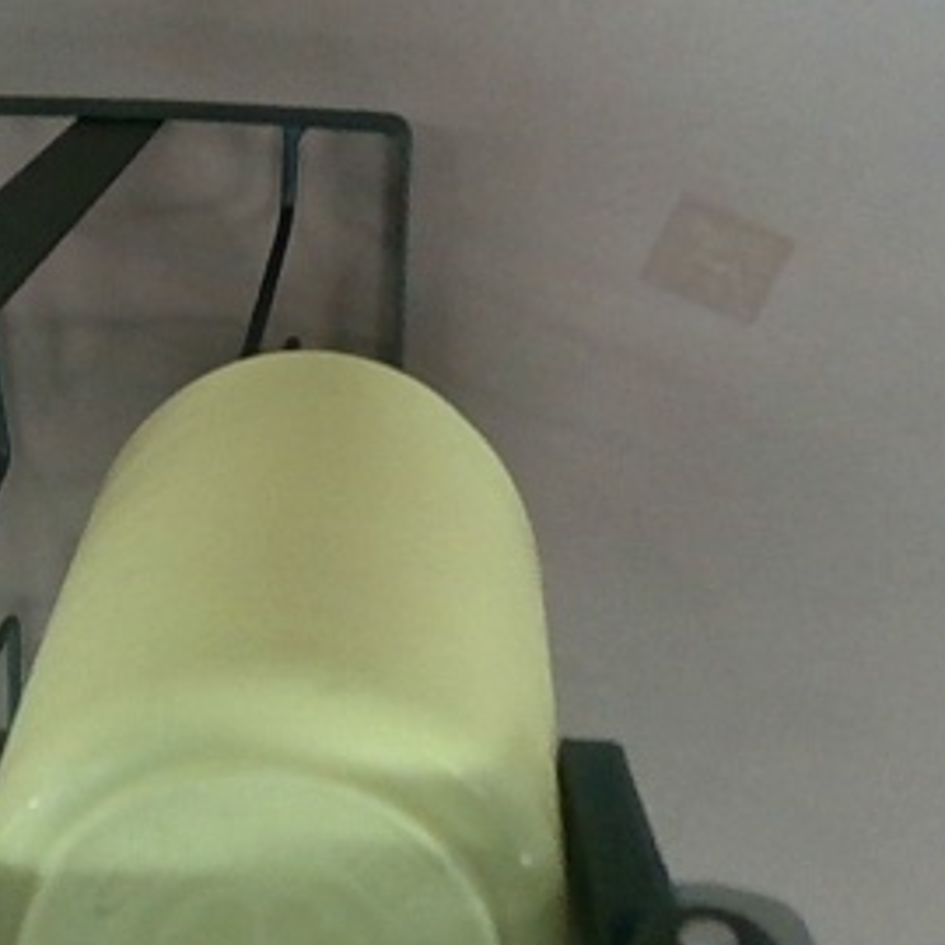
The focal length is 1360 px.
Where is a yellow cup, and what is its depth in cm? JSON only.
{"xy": [260, 890], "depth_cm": 12.4}
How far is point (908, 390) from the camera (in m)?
0.326
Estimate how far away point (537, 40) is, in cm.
30.2
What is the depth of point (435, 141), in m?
0.313
